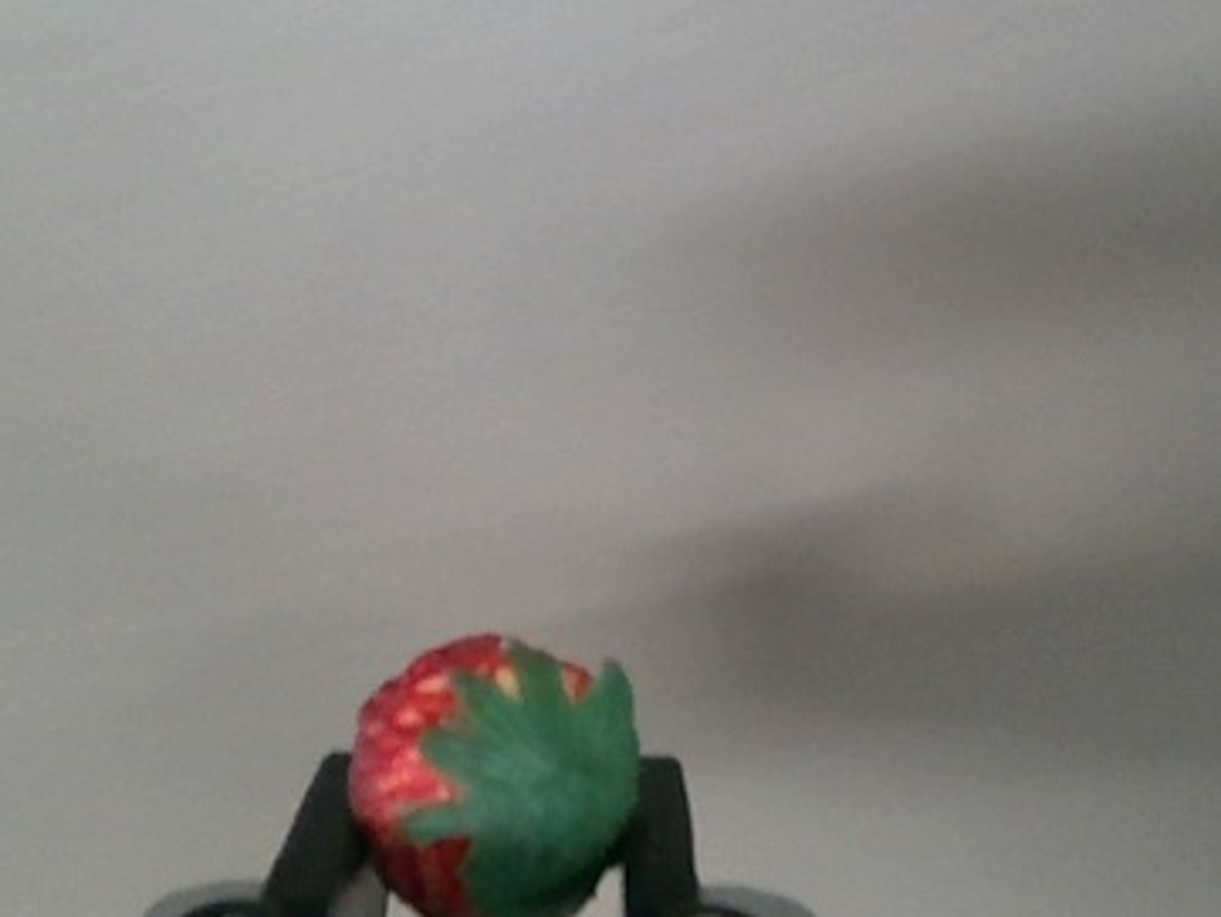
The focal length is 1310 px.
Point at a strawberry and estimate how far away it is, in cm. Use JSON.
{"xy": [492, 790], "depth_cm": 13.5}
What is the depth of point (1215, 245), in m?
0.19
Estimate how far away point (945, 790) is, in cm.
22.2
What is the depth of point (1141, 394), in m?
0.20
